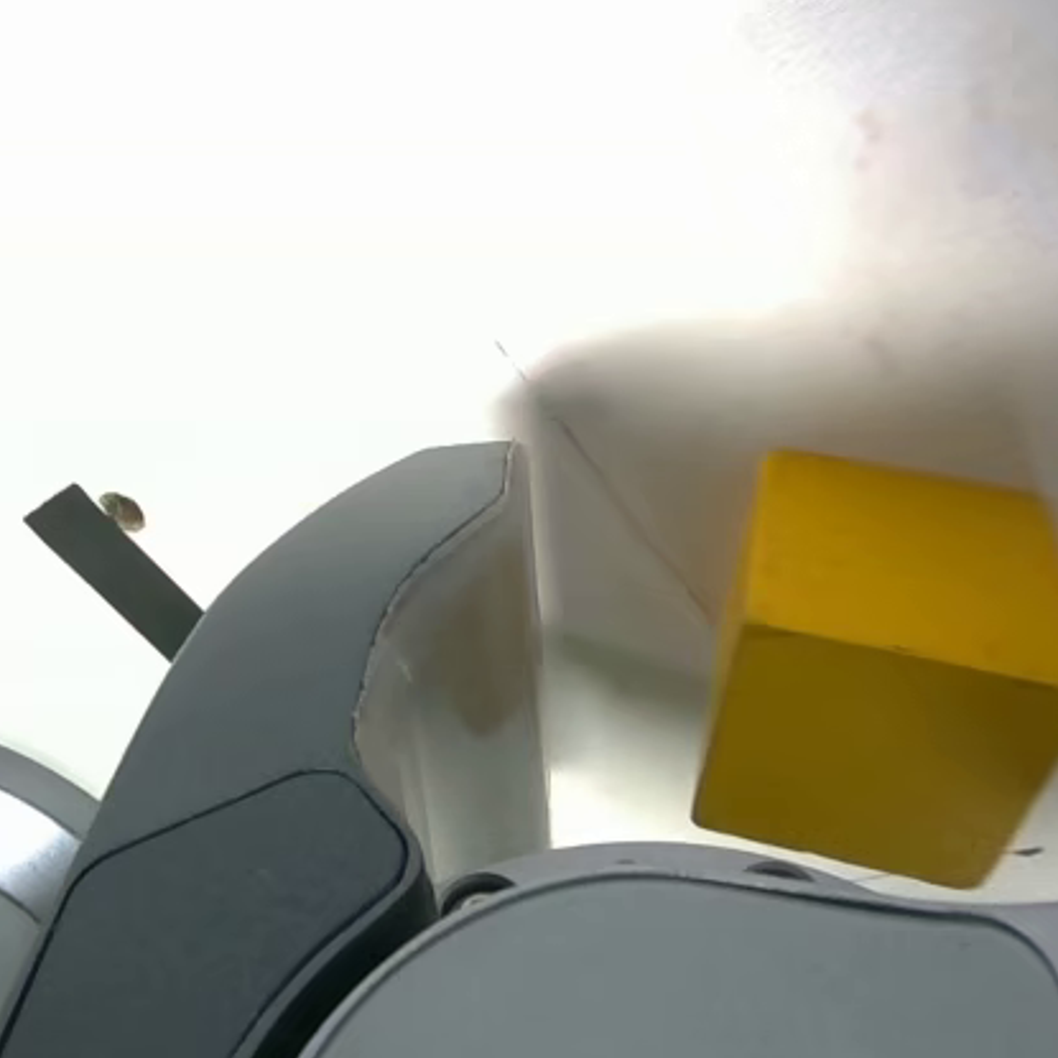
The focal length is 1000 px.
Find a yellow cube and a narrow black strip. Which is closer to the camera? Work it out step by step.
Yellow cube: at (906, 664), depth ≈ 11.5 cm
Narrow black strip: at (67, 523), depth ≈ 19.8 cm
Depths: 11.5 < 19.8
Answer: yellow cube
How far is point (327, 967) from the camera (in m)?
0.064
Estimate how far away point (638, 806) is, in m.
0.204
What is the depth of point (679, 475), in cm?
15.4
